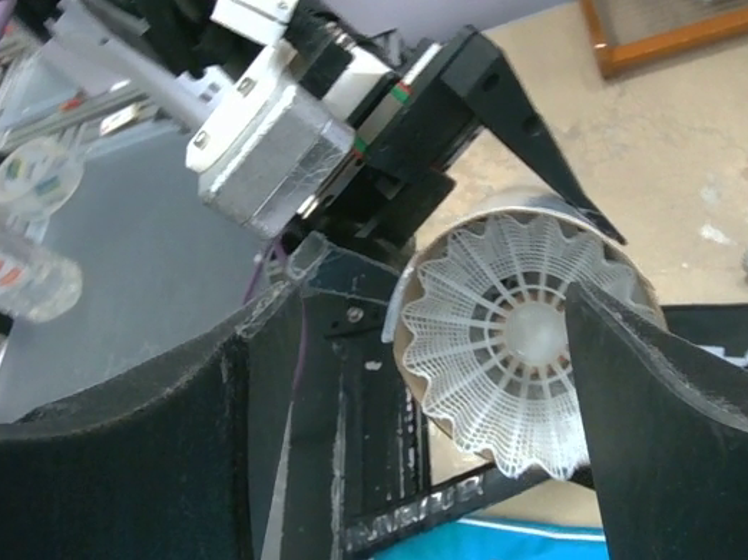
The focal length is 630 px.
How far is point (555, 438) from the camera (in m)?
0.15
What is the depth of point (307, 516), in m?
0.47
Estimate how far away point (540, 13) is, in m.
0.75
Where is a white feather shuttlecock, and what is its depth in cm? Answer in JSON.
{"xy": [485, 353], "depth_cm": 16.0}
